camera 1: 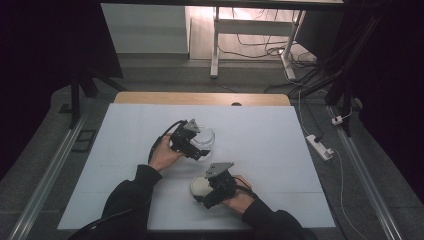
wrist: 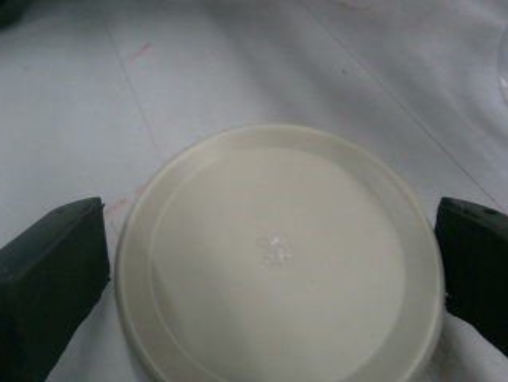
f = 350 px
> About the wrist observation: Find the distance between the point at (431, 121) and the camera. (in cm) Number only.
13.1
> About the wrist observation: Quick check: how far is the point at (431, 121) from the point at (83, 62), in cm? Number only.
14.7
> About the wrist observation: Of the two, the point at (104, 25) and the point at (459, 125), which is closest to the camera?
point at (459, 125)
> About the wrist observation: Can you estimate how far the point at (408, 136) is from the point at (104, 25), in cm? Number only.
14.6
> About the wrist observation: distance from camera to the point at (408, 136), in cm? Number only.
12.8
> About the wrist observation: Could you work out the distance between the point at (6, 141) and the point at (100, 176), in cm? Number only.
4.5
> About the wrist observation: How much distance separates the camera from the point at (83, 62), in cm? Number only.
15.0
